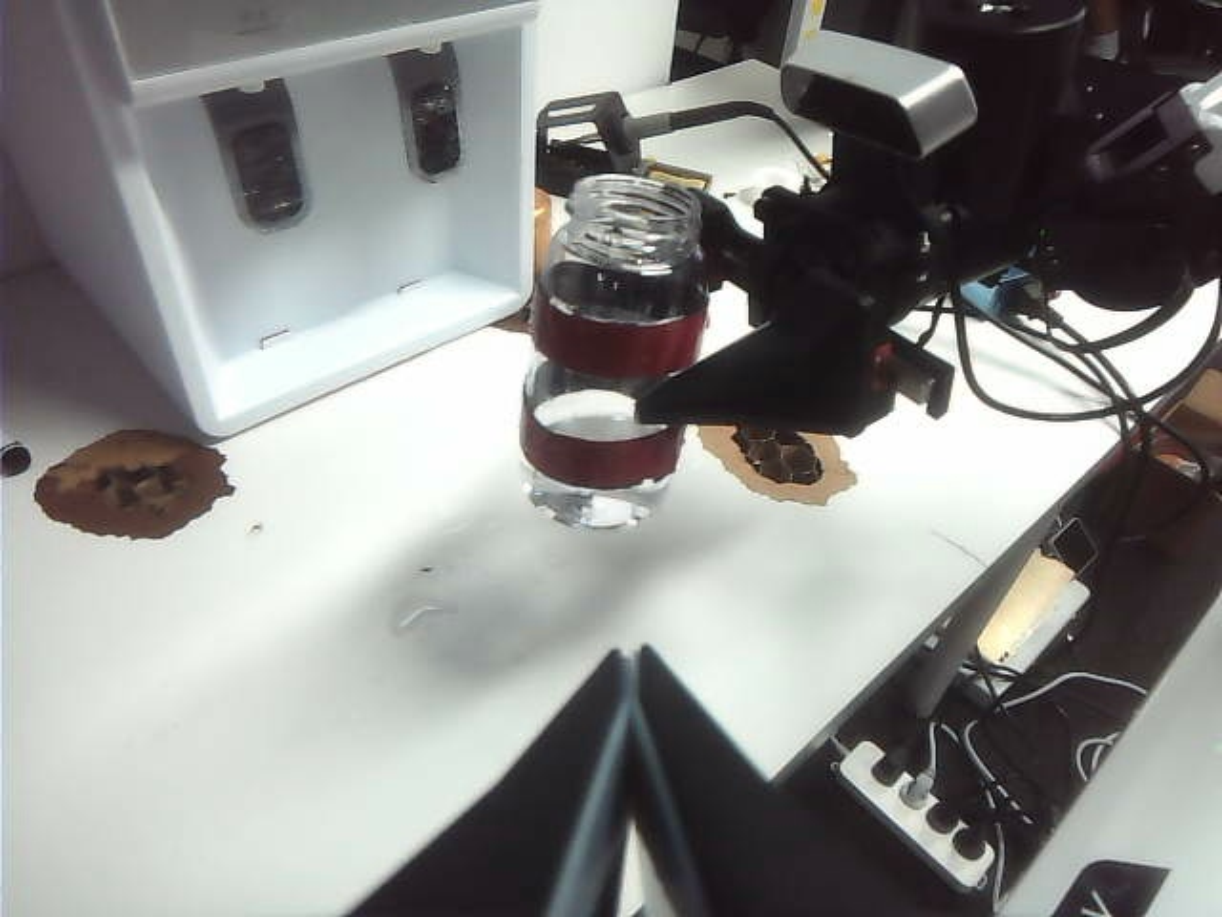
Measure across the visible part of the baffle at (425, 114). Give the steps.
Physical size: about 3.5 cm
Edges: (402, 120), (457, 108)
Size in pixels = sqrt((457 - 402)^2 + (120 - 108)^2) = 56 px
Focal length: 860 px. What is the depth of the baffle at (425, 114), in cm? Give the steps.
Depth = focal length * physical size / size in pixels = 860 * 3.5 / 56 = 53.8 cm
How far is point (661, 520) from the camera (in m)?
0.526
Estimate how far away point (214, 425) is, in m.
0.533
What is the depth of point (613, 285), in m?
0.277
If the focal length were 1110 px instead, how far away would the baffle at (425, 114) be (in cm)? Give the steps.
Depth = focal length * physical size / size in pixels = 1110 * 3.5 / 56 = 69.4 cm
